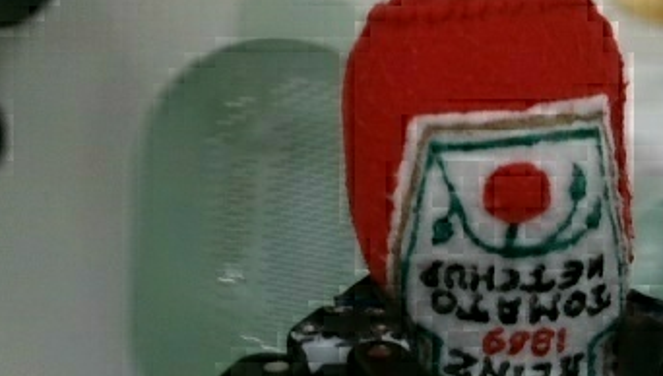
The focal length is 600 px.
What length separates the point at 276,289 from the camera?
14.41 inches

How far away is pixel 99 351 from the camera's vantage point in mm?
368

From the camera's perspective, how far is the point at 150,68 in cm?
38.0

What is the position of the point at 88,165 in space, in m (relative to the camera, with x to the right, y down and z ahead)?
(-0.148, -0.014, 0.377)

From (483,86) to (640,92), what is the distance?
29.1cm

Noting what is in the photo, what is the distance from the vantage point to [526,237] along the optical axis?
12.1 centimetres

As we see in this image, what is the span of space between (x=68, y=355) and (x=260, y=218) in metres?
0.139

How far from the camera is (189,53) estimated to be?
1.251 ft

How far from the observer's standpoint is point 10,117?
14.91 inches

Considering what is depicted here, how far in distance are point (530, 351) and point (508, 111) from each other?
52 millimetres

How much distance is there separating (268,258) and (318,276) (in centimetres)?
3.2

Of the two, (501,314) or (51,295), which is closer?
(501,314)

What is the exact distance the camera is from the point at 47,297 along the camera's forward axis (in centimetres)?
37.2

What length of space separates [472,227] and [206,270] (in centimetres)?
27.0

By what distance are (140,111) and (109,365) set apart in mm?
154

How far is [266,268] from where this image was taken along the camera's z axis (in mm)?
367

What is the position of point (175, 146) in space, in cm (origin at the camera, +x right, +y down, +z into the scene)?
(-9.5, -2.5, 37.1)

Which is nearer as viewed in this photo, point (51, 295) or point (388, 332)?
point (388, 332)

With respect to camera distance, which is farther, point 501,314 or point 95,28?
point 95,28

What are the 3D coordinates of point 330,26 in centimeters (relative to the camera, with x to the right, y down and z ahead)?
(-0.1, -10.4, 38.3)

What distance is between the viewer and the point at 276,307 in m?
0.365
